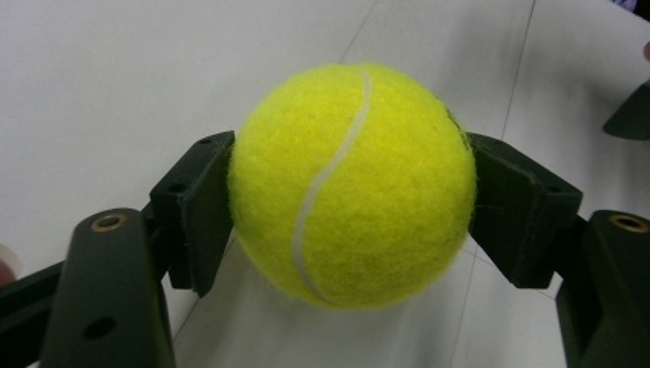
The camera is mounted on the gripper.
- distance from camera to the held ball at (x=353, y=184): 7 cm
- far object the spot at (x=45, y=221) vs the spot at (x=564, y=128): the spot at (x=564, y=128)
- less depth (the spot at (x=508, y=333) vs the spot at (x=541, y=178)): the spot at (x=541, y=178)
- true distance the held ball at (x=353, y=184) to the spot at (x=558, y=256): 5 cm
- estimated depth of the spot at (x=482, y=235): 9 cm
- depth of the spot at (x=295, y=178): 7 cm
